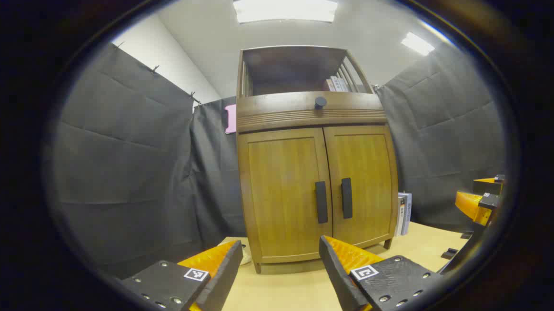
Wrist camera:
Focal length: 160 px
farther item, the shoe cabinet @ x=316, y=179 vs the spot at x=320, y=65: spot at x=320, y=65
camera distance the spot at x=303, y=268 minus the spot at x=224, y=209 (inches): -27.6
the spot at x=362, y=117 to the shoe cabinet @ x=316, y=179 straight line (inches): 10.7
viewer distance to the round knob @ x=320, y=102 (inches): 16.4
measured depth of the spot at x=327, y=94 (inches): 17.7
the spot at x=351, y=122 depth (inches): 16.8
